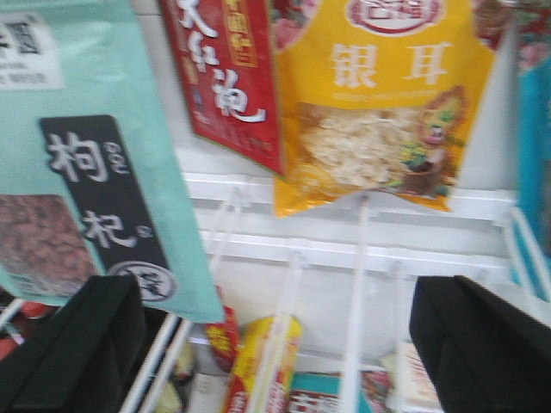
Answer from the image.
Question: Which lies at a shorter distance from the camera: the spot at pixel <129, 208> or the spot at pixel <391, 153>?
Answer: spot at pixel <129, 208>

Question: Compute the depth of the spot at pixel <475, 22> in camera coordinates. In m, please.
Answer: 0.316

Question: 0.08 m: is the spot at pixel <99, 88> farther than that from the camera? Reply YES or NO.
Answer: YES

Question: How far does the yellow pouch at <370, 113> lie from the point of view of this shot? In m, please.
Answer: 0.348

